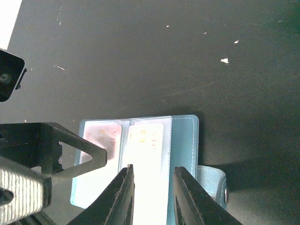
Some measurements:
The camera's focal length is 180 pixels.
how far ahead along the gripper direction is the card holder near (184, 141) 57 mm
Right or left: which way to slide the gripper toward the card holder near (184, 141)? right
